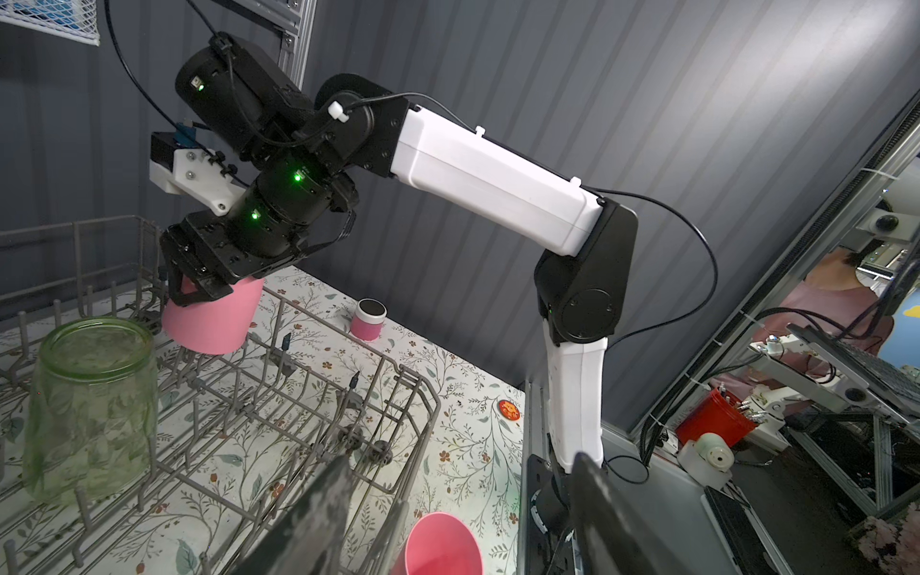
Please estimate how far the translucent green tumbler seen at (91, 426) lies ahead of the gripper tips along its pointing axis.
roughly 119 mm
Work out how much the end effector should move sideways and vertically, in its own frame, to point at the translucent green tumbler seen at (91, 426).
left: 283 mm and down: 112 mm
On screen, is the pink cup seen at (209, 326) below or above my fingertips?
above
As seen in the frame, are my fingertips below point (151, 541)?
no
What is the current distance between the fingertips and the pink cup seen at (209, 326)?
roughly 360 mm
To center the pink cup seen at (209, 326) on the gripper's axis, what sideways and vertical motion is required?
left: 261 mm and down: 98 mm
